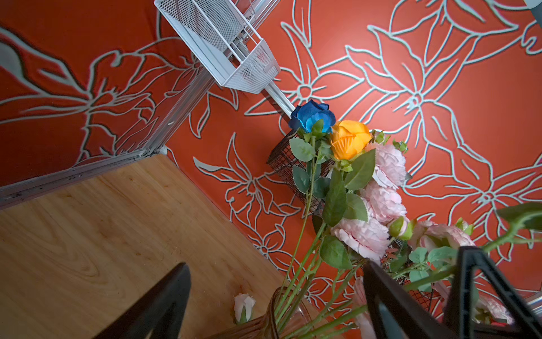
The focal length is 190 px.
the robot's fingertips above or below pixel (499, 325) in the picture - above
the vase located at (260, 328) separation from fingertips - 25 cm
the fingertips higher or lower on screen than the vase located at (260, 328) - higher
